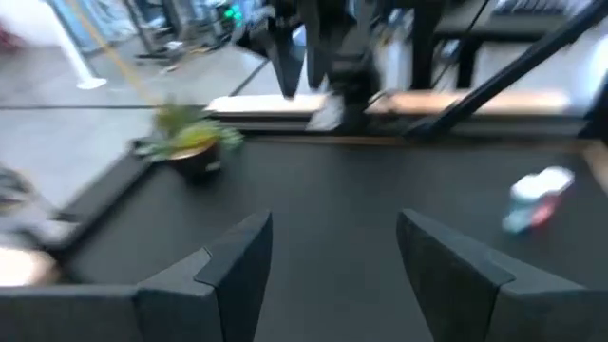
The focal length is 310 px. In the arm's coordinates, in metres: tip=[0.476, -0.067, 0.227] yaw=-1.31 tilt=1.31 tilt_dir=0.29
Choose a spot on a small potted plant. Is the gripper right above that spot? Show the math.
Small potted plant: at (190, 142)
Where the gripper would land: below the image
Gap right in the image ≈ -0.218 m
Gap up in the image ≈ 0.355 m
Image right, in the arm's axes = (cos(yaw), sin(yaw)) = (cos(-1.31), sin(-1.31)) = (0.258, -0.966)
Image up, in the arm's axes = (-sin(yaw), cos(yaw)) = (0.966, 0.258)
Move = gap right · image right + gap up · image up = -0.218 · (0.258, -0.966) + 0.355 · (0.966, 0.258) = (0.287, 0.302) m
Target = tip + move = (0.476, -0.067) + (0.287, 0.302) = (0.763, 0.235) m
Distance to move = √(0.287² + 0.302²) = 0.417 m
Lined up (within 0.02 m)? 0.417 ≥ 0.02, so no
